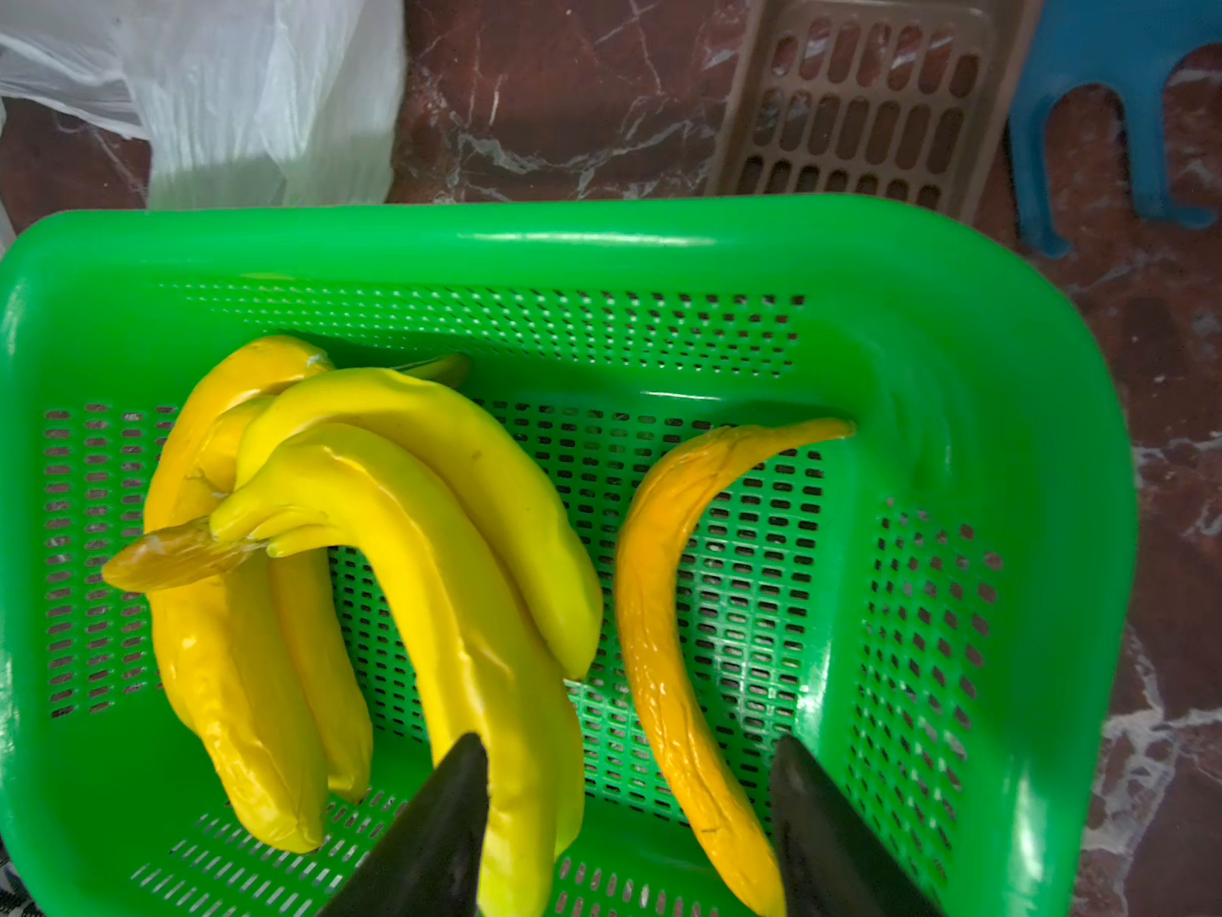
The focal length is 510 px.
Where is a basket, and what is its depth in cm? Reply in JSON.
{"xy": [907, 568], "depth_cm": 16.1}
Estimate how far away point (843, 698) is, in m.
0.200
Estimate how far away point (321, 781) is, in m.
0.228
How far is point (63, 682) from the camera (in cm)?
22.7
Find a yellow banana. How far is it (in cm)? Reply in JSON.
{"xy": [342, 488], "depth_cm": 15.8}
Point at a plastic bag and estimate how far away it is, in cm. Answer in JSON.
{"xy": [260, 90], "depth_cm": 26.8}
